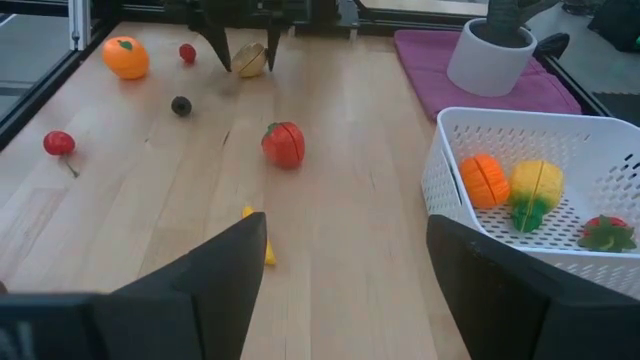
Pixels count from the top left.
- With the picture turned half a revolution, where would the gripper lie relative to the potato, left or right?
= left
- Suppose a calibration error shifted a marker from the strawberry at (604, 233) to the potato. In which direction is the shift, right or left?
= left
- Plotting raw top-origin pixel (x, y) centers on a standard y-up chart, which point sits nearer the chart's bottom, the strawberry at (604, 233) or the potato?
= the potato
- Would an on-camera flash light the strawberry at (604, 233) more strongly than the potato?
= yes
